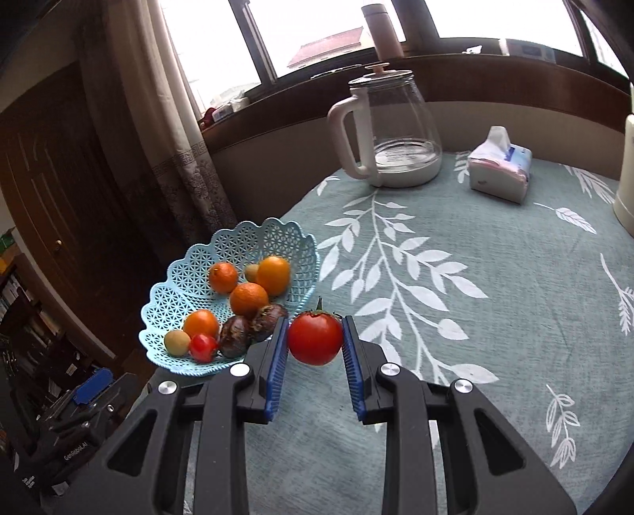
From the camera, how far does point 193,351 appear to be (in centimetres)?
20.1

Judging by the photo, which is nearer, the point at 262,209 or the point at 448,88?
the point at 448,88

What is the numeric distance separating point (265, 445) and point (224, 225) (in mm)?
916

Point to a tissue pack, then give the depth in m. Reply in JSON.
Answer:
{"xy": [499, 166], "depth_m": 0.251}

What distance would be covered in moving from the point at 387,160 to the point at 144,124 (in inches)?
39.63

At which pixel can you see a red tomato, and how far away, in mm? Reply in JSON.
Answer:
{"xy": [316, 338], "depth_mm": 112}

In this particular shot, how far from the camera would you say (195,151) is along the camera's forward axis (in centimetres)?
77.9

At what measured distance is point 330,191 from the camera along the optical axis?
41.9cm

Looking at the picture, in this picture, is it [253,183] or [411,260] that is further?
[253,183]

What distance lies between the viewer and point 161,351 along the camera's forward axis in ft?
0.642

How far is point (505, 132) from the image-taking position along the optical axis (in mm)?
274

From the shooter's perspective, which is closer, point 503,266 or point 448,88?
point 503,266

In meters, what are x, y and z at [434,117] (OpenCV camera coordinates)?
(0.278, -0.337, 0.446)

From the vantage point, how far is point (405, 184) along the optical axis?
371 mm

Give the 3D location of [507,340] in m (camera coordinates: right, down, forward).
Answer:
(0.162, 0.066, 0.149)

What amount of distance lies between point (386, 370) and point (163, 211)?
141.3cm

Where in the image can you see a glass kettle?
(390,131)

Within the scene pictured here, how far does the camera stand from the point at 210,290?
0.306 m

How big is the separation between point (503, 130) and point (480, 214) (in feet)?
0.636

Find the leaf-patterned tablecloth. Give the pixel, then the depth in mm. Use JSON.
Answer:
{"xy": [456, 301], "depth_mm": 197}

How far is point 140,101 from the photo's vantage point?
2.154 feet
